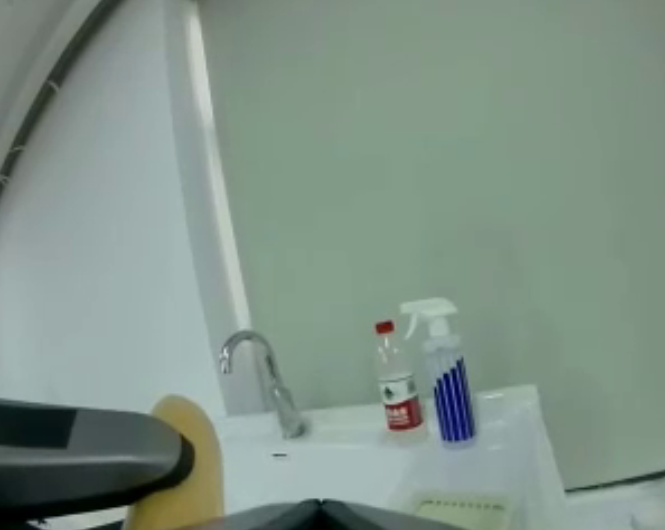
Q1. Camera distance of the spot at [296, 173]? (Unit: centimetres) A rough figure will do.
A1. approx. 103 centimetres

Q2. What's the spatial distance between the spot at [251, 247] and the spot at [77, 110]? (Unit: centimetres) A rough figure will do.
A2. approx. 132 centimetres

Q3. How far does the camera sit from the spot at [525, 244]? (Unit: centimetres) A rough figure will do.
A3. approx. 76 centimetres

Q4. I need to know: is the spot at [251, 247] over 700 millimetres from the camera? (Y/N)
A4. Y

